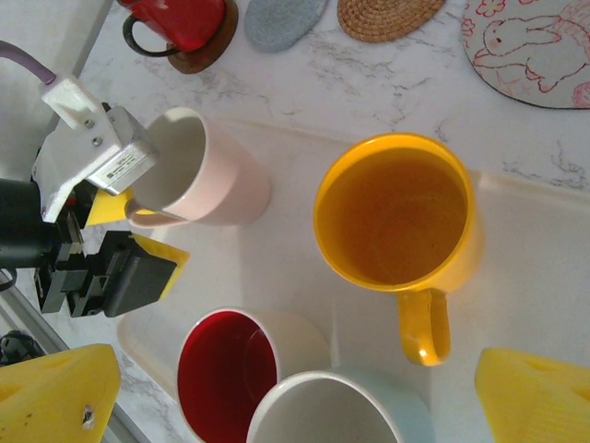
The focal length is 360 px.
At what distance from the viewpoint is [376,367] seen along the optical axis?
0.257m

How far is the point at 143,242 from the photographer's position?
0.251 meters

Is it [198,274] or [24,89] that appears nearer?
[198,274]

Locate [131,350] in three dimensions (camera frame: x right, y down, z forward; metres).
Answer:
(-0.170, 0.130, 0.374)

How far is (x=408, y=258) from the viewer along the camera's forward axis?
25.6 cm

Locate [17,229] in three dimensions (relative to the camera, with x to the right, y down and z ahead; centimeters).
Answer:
(-16.2, 0.3, 20.9)

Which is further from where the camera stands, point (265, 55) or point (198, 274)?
point (265, 55)

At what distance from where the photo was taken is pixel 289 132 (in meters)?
0.346

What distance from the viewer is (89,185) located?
25.2 cm

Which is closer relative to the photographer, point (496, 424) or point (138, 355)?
point (496, 424)

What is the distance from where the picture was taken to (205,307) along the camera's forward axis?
346 mm

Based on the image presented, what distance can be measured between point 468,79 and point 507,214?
4.37 inches

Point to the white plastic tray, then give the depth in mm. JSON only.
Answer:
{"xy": [287, 268], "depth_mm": 313}

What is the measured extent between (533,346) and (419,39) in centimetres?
24.9

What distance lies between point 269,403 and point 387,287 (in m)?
0.083

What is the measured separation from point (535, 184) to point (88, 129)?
0.281 m

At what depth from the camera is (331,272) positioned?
29.1cm

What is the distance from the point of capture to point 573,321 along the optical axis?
20.9cm
